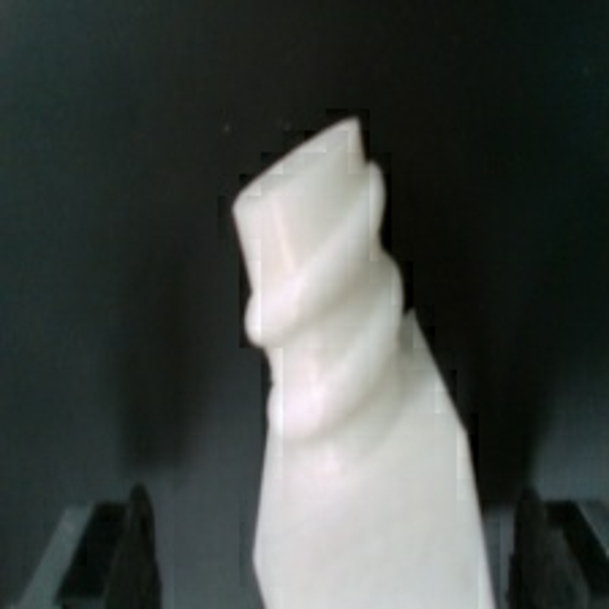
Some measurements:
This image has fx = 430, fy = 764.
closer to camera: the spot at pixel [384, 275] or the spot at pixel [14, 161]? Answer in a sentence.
In the depth comparison of the spot at pixel [384, 275] and the spot at pixel [14, 161], the closer one is the spot at pixel [384, 275].
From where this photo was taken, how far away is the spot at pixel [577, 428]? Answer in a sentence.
The camera sees the spot at pixel [577, 428] at a depth of 9.1 centimetres.
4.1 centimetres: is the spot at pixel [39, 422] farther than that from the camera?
yes
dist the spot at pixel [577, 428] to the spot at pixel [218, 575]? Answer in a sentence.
The Euclidean distance from the spot at pixel [577, 428] to the spot at pixel [218, 575] measures 8.0 centimetres.
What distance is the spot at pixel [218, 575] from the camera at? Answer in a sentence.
The distance between the camera and the spot at pixel [218, 575] comes out to 9.7 centimetres.
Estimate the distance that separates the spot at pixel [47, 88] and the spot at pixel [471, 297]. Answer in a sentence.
The distance from the spot at pixel [47, 88] to the spot at pixel [471, 297] is 8.3 centimetres.
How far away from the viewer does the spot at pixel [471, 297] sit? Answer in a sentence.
The spot at pixel [471, 297] has a depth from the camera of 8.6 centimetres.
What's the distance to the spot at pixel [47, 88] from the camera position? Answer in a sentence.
The camera sees the spot at pixel [47, 88] at a depth of 7.9 centimetres.
